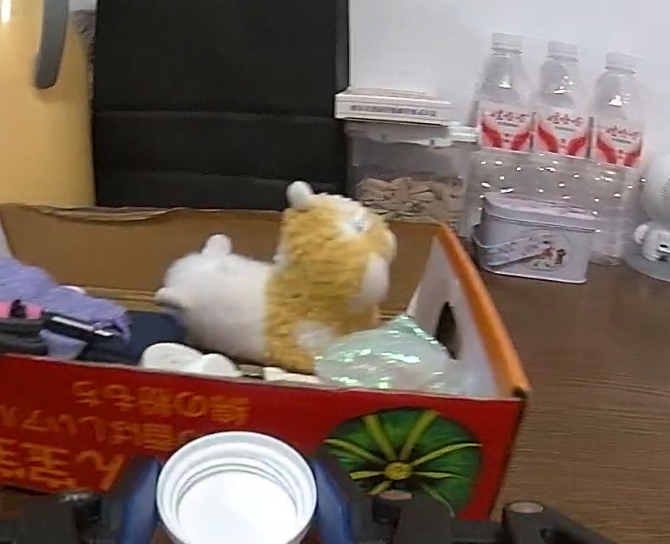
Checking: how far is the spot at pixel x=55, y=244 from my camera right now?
about 0.408m
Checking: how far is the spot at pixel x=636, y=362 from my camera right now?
about 0.384m
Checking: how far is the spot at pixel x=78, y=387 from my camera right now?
about 0.182m
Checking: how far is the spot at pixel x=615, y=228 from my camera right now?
about 0.600m
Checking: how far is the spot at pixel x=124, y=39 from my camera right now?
about 0.552m
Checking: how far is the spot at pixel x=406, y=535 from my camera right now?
about 0.082m
